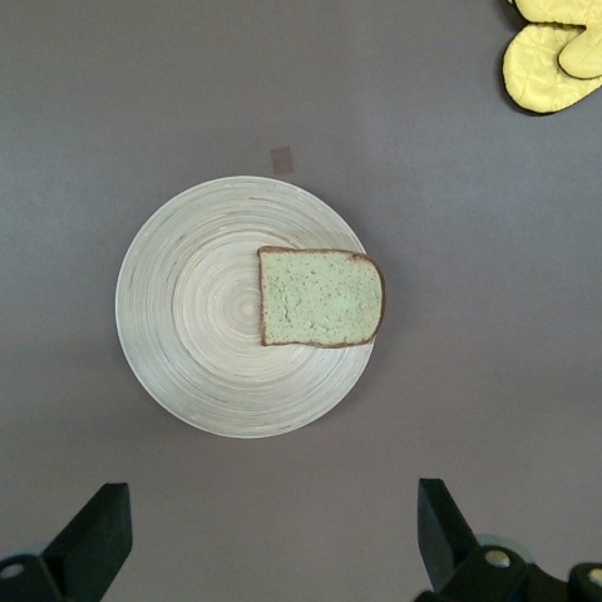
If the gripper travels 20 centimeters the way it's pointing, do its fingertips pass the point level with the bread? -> no
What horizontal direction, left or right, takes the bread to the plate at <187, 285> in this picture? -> left
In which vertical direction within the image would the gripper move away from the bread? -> down
